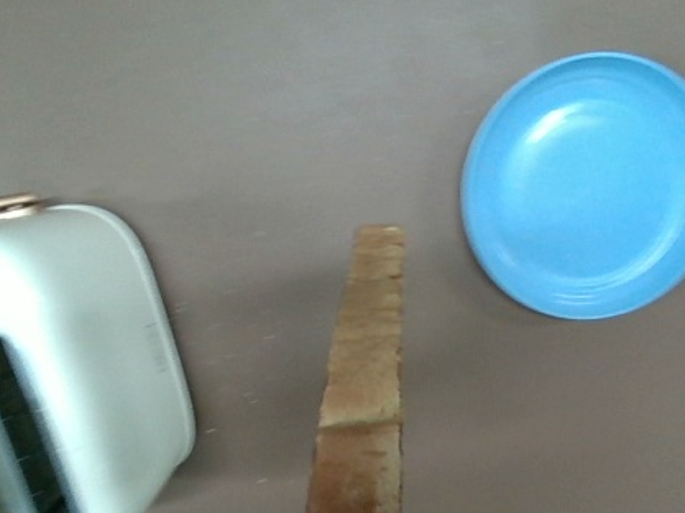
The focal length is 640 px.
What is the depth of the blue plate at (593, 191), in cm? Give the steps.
Actual span ≈ 19.8 cm
Edges: (593, 53), (593, 318)
Apparent span = 318 − 53 = 265 px
Distance from the camera = focal length × actual span / apparent span = 640 × 19.8 / 265 = 47.8 cm
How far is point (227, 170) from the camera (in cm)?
49.1
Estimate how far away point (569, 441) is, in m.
0.562
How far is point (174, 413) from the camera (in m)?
0.497
